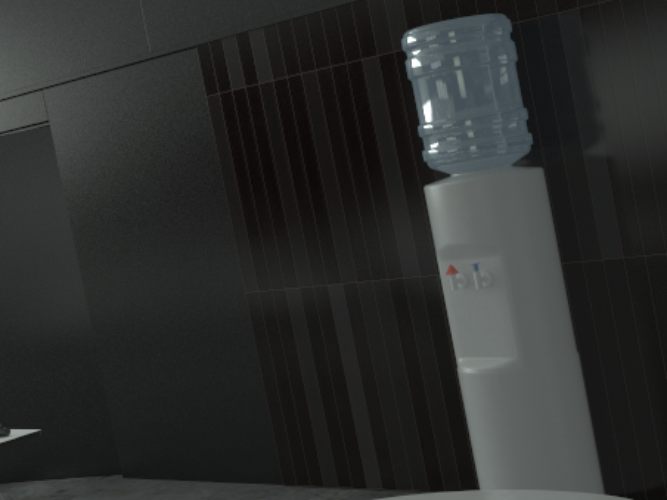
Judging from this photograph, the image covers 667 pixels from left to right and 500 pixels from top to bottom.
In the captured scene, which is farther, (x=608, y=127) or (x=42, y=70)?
(x=42, y=70)

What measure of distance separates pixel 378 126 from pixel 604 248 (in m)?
1.03

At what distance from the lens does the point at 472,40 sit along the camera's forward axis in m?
4.45

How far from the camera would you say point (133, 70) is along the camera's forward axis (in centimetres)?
597

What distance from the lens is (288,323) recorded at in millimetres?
5644

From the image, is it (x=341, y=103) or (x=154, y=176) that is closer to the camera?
(x=341, y=103)

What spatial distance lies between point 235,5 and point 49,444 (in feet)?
8.46

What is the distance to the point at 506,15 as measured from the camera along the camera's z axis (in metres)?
4.80

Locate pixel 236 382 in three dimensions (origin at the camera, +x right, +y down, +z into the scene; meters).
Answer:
(-0.44, 0.60, 5.91)

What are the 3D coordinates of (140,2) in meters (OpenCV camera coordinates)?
(-0.87, -1.12, 5.86)

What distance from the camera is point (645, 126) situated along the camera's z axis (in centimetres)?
456

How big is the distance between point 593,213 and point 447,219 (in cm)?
56

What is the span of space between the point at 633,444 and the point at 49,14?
11.0ft

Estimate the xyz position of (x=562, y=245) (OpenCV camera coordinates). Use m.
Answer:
(0.82, -0.02, 4.81)

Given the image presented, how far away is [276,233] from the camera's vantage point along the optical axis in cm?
560

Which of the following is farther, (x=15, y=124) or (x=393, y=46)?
(x=15, y=124)

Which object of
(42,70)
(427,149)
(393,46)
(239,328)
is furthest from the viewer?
(42,70)

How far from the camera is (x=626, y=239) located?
467cm

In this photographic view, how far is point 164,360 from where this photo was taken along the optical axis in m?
6.17

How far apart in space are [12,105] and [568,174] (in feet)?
10.0

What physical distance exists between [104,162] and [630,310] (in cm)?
267

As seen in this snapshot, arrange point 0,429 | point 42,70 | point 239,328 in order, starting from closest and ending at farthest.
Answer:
point 0,429 < point 239,328 < point 42,70

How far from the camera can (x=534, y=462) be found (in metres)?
4.51
